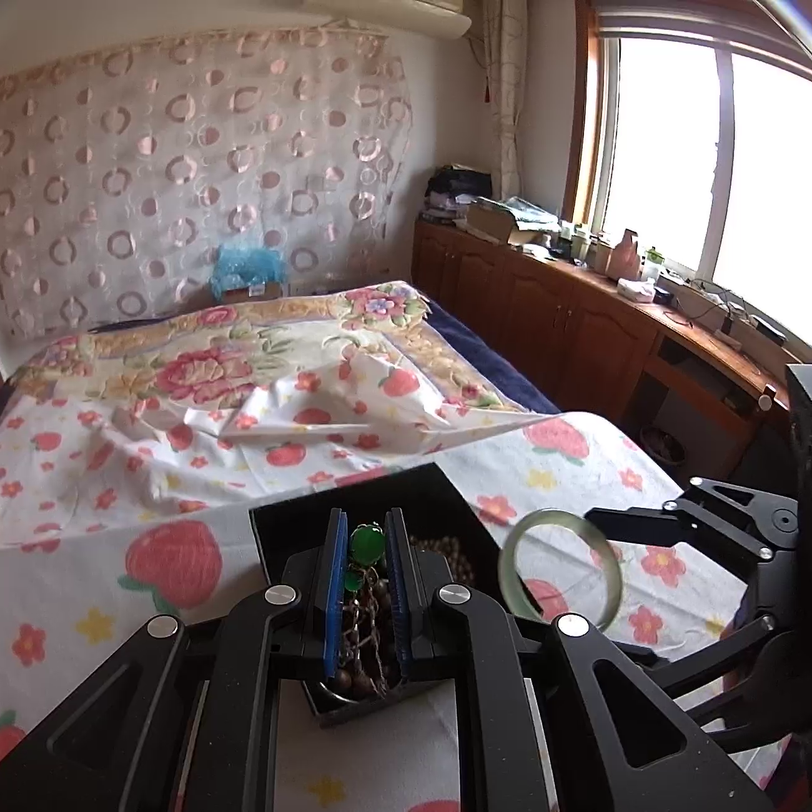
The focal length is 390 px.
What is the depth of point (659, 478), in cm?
33.6
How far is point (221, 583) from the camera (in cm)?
23.2
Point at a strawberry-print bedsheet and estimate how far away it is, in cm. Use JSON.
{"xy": [133, 452], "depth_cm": 55.4}
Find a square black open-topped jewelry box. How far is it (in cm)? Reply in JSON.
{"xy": [285, 528], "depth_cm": 22.7}
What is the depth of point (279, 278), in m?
1.802
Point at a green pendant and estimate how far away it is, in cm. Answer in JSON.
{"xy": [368, 539], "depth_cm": 12.3}
